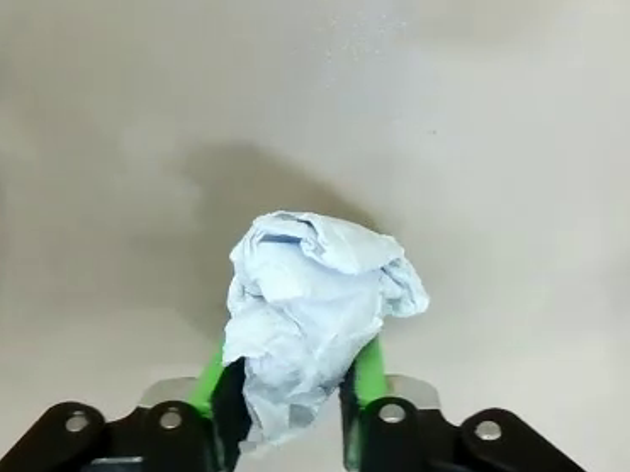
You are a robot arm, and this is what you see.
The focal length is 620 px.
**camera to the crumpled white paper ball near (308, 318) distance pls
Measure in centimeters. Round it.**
13 cm from the camera.

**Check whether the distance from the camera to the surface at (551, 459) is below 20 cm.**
Yes

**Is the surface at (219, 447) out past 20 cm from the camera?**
No

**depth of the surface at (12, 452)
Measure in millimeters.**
Maybe 93 mm.

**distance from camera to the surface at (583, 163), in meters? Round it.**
Roughly 0.15 m.

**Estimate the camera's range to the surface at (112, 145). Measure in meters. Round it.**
Roughly 0.13 m from the viewpoint.

